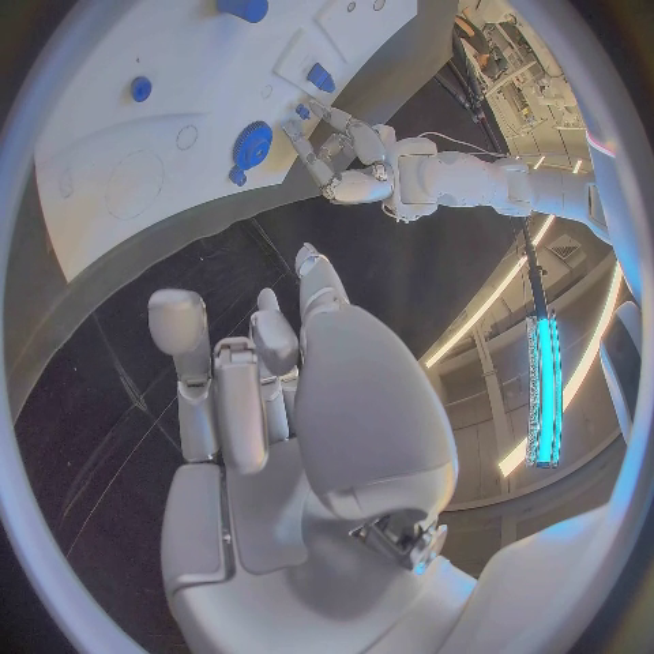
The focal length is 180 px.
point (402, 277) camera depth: 88.3 cm
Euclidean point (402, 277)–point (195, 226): 90.3 cm
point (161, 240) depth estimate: 18.3 cm
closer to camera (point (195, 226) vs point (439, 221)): point (195, 226)
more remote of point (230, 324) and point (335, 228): point (335, 228)
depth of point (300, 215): 81.5 cm
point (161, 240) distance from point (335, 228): 75.3 cm
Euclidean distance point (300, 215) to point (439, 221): 67.2 cm
